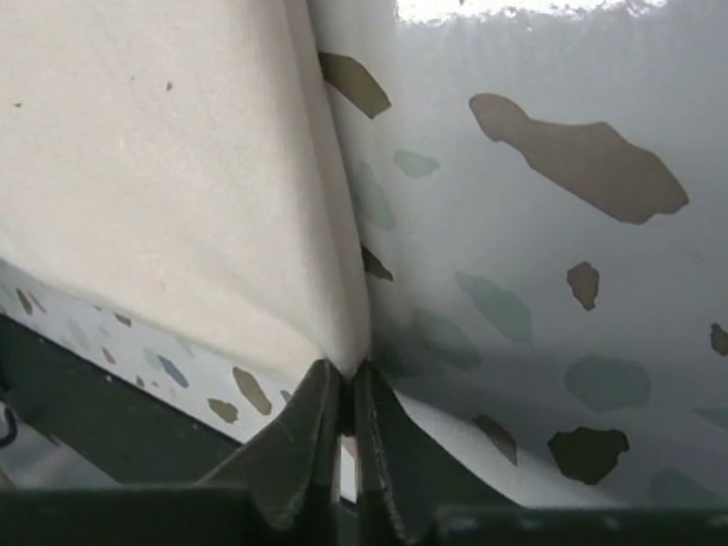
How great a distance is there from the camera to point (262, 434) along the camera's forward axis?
97mm

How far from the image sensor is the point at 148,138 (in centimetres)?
13.7

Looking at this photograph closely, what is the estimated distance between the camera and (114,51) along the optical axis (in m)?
0.129

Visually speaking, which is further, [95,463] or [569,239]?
[95,463]

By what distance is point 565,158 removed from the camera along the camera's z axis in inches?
3.59

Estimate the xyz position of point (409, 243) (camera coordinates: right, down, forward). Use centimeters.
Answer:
(0.8, -0.5, 12.1)

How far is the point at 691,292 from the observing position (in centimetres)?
9.0

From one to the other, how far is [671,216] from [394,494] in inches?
1.95

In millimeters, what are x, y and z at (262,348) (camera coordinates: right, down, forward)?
(-24, 18, 156)

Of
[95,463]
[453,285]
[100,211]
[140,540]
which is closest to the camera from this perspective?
[140,540]

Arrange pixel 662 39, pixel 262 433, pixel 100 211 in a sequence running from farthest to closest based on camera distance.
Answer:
pixel 100 211 → pixel 262 433 → pixel 662 39

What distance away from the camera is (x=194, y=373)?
0.748 ft

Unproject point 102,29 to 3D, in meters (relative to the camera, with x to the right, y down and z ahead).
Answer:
(-0.050, -0.046, 0.127)

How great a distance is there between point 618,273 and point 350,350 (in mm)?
58

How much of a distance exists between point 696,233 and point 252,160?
0.072 metres

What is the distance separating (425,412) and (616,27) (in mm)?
95

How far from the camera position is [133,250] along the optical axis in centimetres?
17.1

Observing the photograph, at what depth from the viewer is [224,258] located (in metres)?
0.143

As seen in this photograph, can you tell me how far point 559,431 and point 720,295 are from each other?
0.152ft

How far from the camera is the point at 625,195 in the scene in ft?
0.290

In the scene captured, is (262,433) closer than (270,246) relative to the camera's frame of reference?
Yes

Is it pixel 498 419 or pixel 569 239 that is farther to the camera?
pixel 498 419
